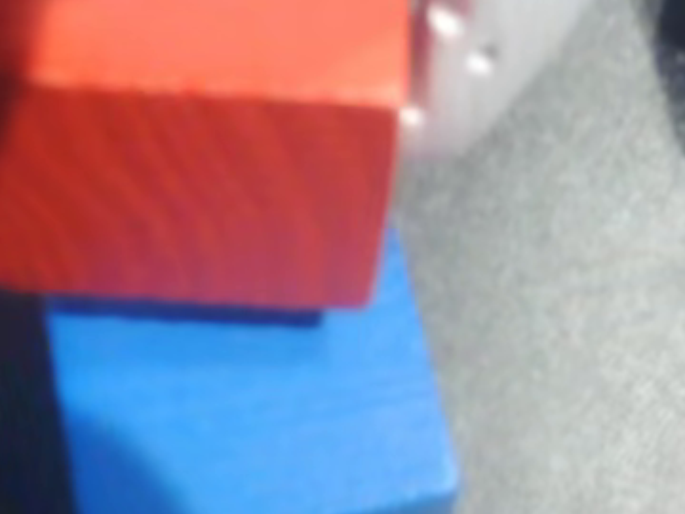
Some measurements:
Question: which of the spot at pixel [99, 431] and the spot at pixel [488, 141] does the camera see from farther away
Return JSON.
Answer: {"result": "spot at pixel [488, 141]"}

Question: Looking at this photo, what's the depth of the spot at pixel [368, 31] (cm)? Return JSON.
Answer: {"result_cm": 8.1}

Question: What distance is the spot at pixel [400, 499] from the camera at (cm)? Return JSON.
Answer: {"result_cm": 10.5}

